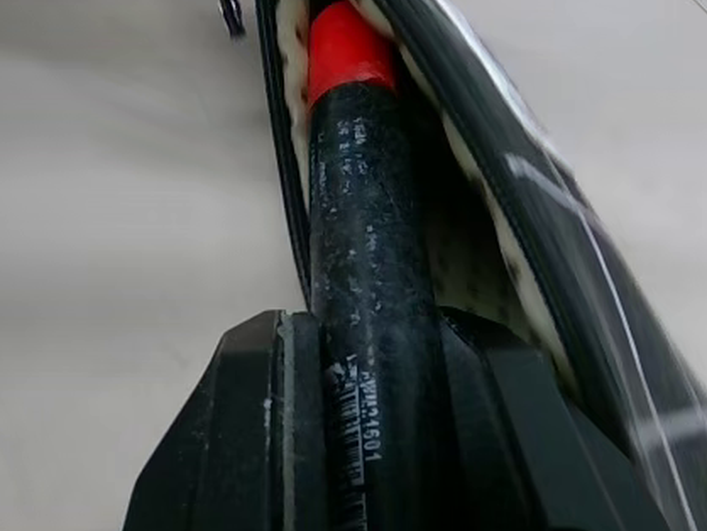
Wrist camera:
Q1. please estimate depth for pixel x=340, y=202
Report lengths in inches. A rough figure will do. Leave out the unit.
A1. 4

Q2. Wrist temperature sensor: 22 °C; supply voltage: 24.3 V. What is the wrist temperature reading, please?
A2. 22 °C

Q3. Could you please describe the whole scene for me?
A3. A black gripper is around a dark, pen-like cylinder with a red end and worn white printing that includes a barcode. The red end is inside the opening of a shiny black pouch with a pale, dark-spotted lining. They are above a plain, light grey surface.

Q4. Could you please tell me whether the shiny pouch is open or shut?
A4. It is open.

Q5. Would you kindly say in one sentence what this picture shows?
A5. It shows a black gripper with a red-ended black cylinder between its jaws, at the mouth of an open, shiny dark pouch.

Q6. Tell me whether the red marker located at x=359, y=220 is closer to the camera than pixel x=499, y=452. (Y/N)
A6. N

